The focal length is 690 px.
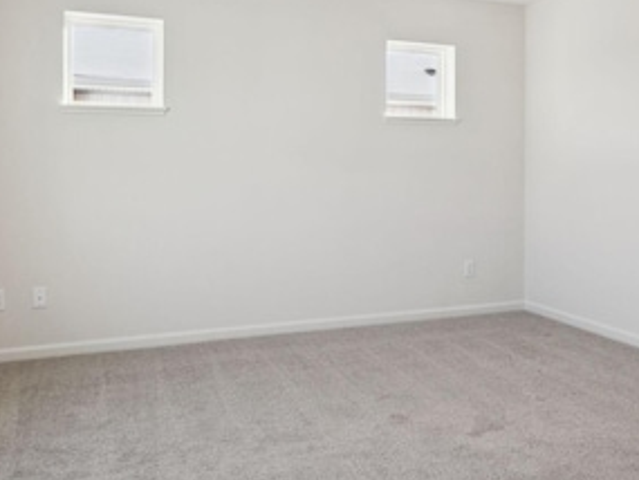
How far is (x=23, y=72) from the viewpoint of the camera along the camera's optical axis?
4226mm

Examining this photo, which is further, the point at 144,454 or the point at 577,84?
the point at 577,84

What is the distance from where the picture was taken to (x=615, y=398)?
11.4 feet

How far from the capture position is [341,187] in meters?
4.98

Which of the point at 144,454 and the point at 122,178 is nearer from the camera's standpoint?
the point at 144,454

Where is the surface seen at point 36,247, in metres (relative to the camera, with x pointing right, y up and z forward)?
(-1.70, -0.02, 4.38)

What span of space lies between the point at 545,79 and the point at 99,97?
10.7ft

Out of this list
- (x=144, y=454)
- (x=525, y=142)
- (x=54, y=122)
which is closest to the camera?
(x=144, y=454)

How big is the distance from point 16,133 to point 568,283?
153 inches

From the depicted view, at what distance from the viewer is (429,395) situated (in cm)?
360

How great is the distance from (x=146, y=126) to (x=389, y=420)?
2435 mm

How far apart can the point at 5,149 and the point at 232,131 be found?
136cm

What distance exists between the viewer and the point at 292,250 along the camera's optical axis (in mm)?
4915

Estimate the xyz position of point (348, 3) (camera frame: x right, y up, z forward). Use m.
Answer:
(0.22, 1.73, 4.84)

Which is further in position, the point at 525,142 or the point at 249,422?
the point at 525,142

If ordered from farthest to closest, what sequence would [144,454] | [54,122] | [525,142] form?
[525,142], [54,122], [144,454]

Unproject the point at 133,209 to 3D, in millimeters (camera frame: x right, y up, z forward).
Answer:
(-1173, 213, 4522)

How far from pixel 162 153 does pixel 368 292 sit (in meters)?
1.79

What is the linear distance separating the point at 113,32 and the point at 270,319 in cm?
218

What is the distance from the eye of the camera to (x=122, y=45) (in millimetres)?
4444

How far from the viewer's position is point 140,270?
15.0 ft

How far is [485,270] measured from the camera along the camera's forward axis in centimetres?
545

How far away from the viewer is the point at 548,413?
3291 mm
